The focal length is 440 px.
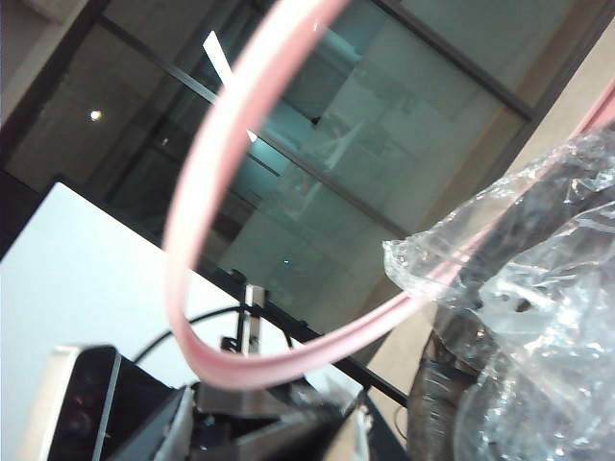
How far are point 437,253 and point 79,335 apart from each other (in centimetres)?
97.4

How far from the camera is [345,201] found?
2817 millimetres

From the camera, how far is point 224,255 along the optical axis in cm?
281.8

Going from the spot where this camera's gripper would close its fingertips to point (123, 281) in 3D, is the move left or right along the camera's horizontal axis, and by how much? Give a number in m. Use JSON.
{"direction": "left", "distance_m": 0.408}

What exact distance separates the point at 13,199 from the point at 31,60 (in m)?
0.779

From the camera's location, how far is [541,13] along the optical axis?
2692mm

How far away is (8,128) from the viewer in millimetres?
2435

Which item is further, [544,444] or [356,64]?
[356,64]

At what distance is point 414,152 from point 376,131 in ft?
0.932

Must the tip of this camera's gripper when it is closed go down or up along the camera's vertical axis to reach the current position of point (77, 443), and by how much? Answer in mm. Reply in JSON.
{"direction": "down", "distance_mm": 50}

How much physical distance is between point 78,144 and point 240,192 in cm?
118.3

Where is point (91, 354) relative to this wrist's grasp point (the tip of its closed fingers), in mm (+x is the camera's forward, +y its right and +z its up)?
(97, -88, -18)

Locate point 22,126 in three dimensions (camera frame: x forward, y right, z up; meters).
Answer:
(2.532, -1.677, 0.594)

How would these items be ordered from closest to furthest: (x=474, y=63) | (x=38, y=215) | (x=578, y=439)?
1. (x=578, y=439)
2. (x=38, y=215)
3. (x=474, y=63)

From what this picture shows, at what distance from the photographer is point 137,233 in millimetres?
966

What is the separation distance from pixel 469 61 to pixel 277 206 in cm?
149.6

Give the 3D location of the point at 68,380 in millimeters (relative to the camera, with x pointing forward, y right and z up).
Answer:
(181, -101, -63)

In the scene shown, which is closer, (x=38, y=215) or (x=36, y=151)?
(x=38, y=215)

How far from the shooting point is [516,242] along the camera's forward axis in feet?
0.630

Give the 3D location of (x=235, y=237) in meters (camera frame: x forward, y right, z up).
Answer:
(2.833, -0.501, -0.056)

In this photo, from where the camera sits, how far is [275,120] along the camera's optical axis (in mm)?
2855

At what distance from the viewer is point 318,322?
2869 mm

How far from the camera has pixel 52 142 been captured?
9.242ft

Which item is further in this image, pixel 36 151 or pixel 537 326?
pixel 36 151

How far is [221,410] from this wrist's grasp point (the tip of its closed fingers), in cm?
12.5

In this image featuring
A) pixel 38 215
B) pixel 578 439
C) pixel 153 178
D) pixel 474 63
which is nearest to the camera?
pixel 578 439

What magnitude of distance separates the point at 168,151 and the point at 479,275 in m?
3.249
